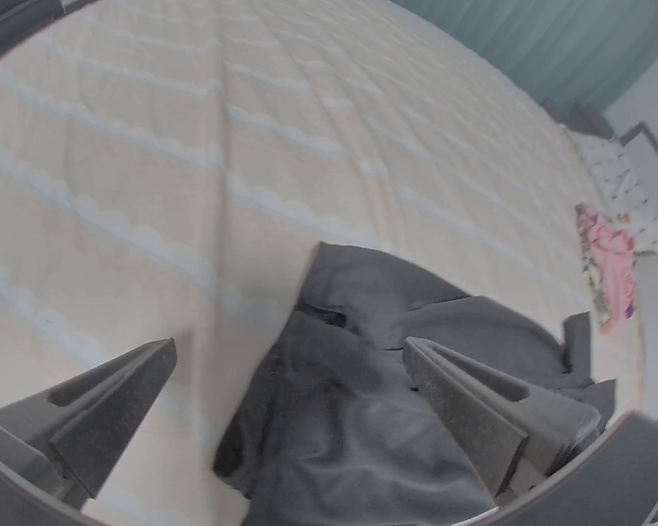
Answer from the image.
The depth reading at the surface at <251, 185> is 17.6 centimetres.
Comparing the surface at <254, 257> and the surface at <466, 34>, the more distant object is the surface at <466, 34>.
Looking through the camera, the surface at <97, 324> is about 10.7 centimetres away.
